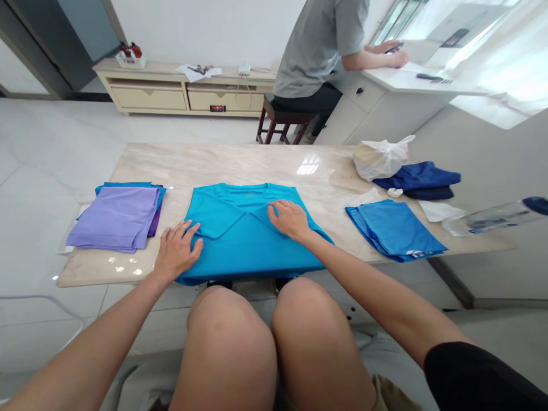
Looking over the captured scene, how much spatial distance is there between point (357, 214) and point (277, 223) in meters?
0.307

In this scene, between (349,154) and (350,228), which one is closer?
(350,228)

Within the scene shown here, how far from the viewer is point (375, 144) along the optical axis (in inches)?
27.64

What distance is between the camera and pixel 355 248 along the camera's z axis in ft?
1.850

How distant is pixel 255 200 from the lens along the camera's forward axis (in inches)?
23.07

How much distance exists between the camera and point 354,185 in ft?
2.520

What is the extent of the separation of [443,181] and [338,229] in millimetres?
507

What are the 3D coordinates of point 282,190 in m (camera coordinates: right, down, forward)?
(0.026, -0.068, 0.649)

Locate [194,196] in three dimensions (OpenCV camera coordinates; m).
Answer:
(-0.264, -0.041, 0.556)

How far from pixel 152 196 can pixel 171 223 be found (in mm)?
118

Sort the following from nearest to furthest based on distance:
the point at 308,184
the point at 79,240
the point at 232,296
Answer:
the point at 232,296 < the point at 79,240 < the point at 308,184

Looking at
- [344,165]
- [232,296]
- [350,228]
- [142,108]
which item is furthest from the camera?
[142,108]

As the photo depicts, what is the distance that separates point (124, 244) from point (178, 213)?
0.566ft

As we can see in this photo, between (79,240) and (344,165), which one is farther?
(344,165)

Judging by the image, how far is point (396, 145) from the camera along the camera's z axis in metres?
0.726

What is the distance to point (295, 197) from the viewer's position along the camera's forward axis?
642mm

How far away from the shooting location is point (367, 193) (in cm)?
75.2

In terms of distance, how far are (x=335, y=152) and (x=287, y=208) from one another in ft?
2.028

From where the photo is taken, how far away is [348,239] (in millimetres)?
583

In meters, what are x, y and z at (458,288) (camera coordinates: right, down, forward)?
(0.926, 0.571, 1.086)

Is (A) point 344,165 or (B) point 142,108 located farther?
(B) point 142,108

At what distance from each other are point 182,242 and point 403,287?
428mm

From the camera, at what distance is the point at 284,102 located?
119.5 cm
